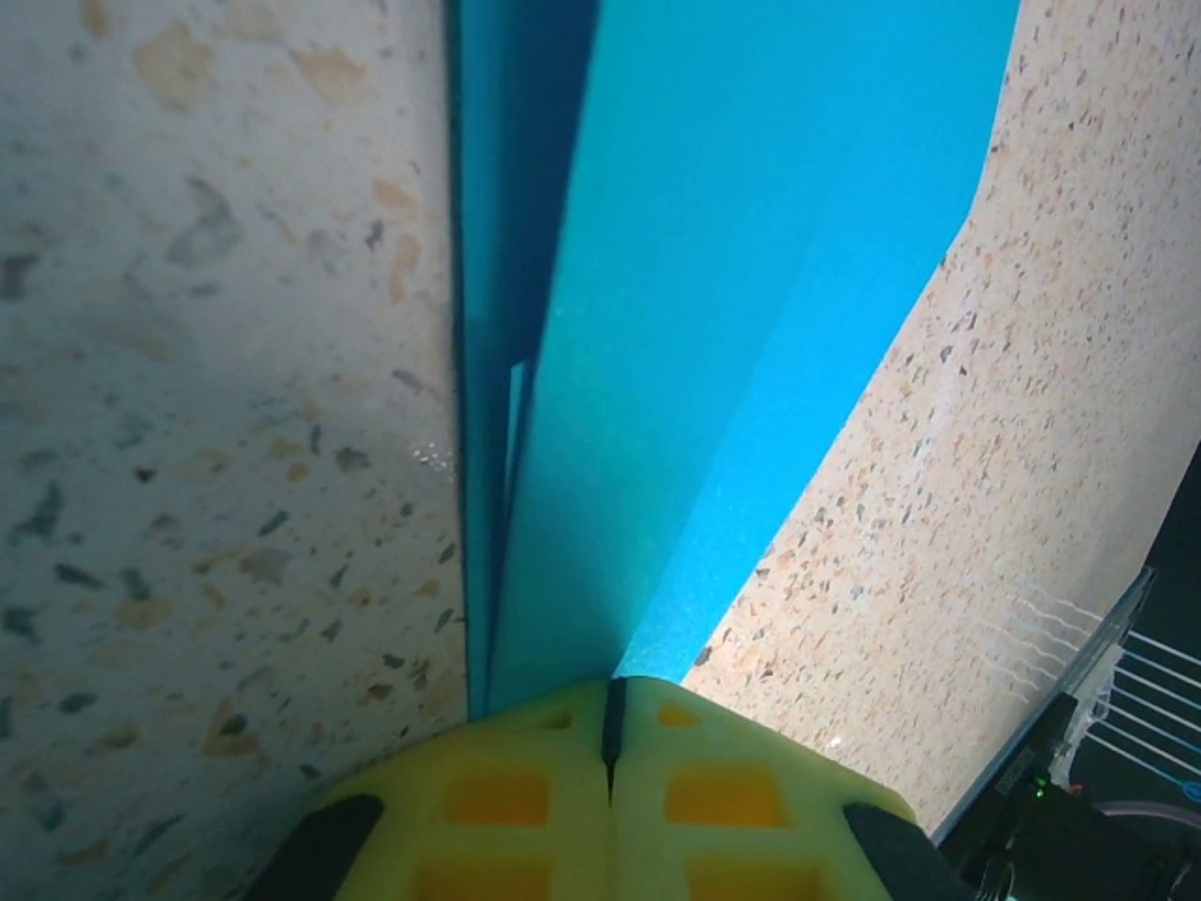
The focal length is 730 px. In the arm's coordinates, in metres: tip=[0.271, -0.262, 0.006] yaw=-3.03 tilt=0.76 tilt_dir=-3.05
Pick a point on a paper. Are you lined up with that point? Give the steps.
Paper: pixel (751, 282)
Where the gripper would land, going straight down: (600, 709)
Offset right in the picture ~ 0.021 m
Offset up in the picture ~ 0.052 m
Picture right, in the arm's axes = (cos(yaw), sin(yaw)) = (cos(-3.03), sin(-3.03)) = (-0.994, -0.111)
Picture up, in the arm's axes = (-sin(yaw), cos(yaw)) = (0.111, -0.994)
Move = offset right * picture right + offset up * picture up = 0.021 * (-0.994, -0.111) + 0.052 * (0.111, -0.994) = (-0.015, -0.054) m
New position = tip + move = (0.271, -0.262) + (-0.015, -0.054) = (0.256, -0.316) m
Length of the move = sqrt((-0.015)**2 + (-0.054)**2) = 0.056 m
Lined up (within 0.02 m)? 0.056 >= 0.02, so no
